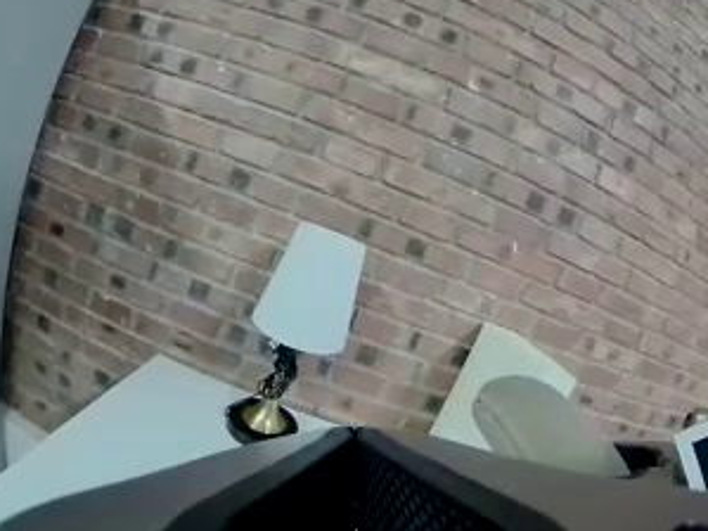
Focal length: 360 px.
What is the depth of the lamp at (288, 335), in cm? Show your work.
Physical span: about 12.7 cm
Opposite edges: (251, 317), (325, 354)
Apparent span = sqrt((325 - 251)^2 + (354 - 317)^2) = 83 px
Depth = focal length * physical span / apparent span = 360 * 12.7 / 83 = 55.1 cm
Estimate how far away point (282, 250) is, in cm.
67.9
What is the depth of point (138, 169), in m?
0.648
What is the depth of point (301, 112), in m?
0.650
